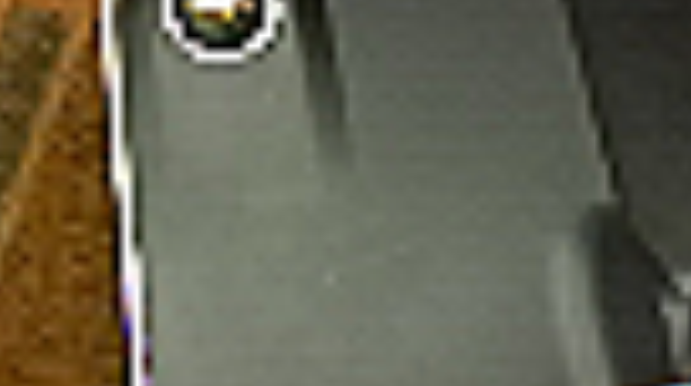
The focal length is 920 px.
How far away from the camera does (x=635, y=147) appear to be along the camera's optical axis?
1.557ft

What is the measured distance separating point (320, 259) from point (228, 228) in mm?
44

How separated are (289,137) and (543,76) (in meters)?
0.130

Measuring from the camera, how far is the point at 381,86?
46.3 centimetres

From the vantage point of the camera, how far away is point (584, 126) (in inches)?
17.80

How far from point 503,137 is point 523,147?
1.2cm

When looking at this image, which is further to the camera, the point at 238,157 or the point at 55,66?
the point at 55,66

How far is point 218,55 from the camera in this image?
0.464 metres

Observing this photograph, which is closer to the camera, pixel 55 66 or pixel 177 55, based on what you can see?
pixel 177 55

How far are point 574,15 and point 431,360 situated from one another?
211mm

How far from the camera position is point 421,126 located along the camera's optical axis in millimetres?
458

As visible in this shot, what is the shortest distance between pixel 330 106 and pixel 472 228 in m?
0.092

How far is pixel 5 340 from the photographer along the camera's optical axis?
2.381ft

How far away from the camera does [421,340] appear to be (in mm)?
426

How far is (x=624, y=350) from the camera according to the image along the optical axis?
41.0 centimetres

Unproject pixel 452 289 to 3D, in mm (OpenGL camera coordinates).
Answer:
(50, -45, -430)

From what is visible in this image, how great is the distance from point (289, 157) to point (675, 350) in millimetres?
203

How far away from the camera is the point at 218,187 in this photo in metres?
0.451

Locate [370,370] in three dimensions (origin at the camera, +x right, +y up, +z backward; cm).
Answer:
(1.3, -7.9, -42.6)

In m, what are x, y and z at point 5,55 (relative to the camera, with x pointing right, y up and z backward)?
(-0.249, 0.105, -0.754)
